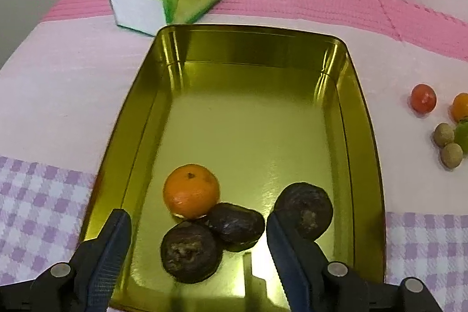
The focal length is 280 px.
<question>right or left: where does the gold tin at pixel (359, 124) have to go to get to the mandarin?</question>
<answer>left</answer>
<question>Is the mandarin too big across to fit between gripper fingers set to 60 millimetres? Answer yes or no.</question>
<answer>no</answer>
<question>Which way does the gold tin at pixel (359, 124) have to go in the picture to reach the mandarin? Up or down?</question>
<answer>down</answer>
